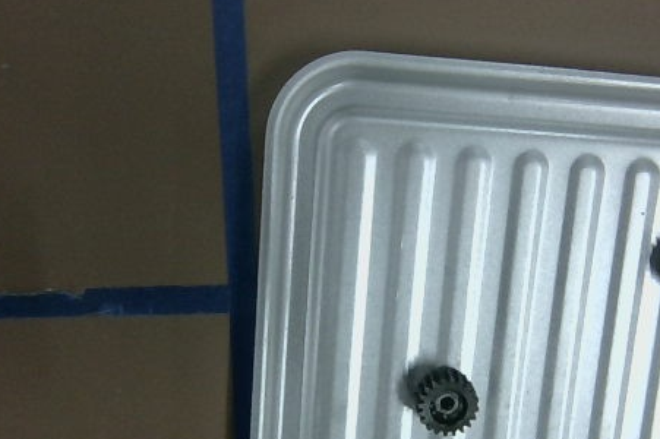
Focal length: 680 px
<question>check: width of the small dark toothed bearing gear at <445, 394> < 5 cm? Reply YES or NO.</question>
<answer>YES</answer>
